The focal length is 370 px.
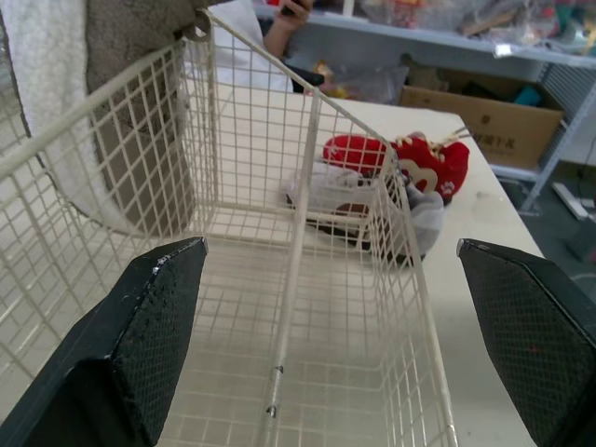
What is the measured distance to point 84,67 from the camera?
0.166 meters

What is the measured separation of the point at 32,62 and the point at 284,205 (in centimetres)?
25.2

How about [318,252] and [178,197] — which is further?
[318,252]

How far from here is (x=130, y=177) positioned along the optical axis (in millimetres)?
194

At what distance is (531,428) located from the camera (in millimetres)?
70

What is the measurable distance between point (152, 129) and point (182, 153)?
0.111ft

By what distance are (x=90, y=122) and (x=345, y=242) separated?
0.785 ft

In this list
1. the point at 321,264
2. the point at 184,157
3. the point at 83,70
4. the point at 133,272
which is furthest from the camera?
the point at 321,264

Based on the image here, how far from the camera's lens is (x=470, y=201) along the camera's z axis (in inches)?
17.42

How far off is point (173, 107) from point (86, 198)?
7.1cm

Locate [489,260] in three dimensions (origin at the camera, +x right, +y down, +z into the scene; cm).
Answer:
(4.4, 0.8, 8.4)

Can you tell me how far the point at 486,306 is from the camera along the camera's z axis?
8.7 cm

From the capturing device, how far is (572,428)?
61mm

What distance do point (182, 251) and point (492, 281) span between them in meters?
0.071

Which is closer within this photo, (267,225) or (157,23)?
(157,23)

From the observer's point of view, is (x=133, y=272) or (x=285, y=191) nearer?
(x=133, y=272)

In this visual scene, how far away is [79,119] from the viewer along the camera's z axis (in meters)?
0.151

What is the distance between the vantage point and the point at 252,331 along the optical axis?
26.5 centimetres

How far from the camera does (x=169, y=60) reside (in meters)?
0.195

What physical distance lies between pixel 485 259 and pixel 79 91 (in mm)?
181

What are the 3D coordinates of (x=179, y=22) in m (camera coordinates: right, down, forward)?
(-0.059, -0.099, 0.179)

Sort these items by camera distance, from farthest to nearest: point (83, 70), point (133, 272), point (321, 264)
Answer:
point (321, 264) → point (83, 70) → point (133, 272)

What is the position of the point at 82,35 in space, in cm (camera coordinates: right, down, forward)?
(-9.6, -8.3, 16.0)
